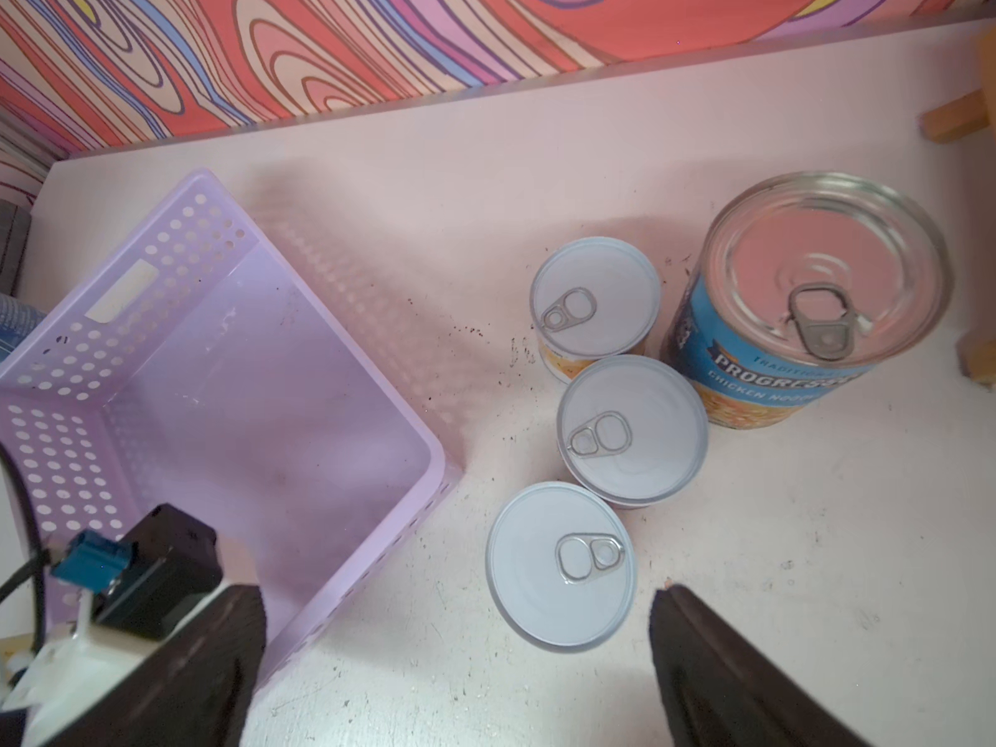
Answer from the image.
Operator: So is the taller blue-label can seen at (805, 304) closer to the fingertips, or the lavender basket seen at (249, 388)?
Robot: The taller blue-label can
Operator: Distance between end-effector fingertips and the small pull-tab can seen at (568, 566)?
Robot: About 13.7 centimetres
